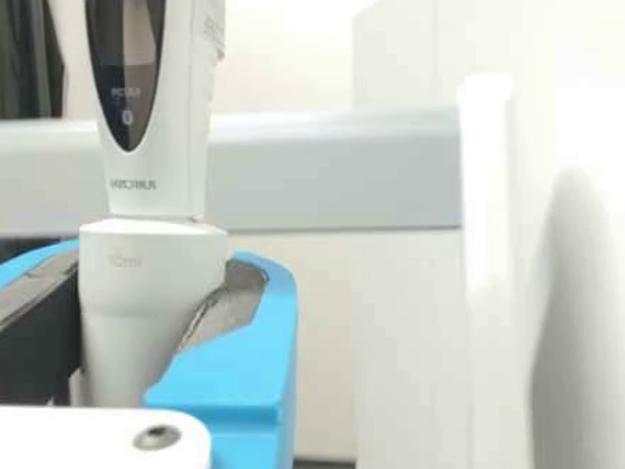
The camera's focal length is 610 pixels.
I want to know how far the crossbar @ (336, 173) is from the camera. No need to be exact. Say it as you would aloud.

Two hundred fifty-four millimetres.

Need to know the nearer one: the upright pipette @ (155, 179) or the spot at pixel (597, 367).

The upright pipette @ (155, 179).

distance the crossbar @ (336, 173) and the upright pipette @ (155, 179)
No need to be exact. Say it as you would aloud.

One hundred forty-three millimetres.

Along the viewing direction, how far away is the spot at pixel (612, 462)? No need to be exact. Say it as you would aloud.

Two hundred fifty-two millimetres.

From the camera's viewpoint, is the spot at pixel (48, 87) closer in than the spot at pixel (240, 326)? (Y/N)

N.

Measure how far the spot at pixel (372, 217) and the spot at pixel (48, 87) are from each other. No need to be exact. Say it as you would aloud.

One thousand fifty-eight millimetres.

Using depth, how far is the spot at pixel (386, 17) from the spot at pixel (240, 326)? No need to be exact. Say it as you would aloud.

Three hundred eighty-four millimetres.

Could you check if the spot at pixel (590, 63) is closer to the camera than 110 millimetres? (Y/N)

N.

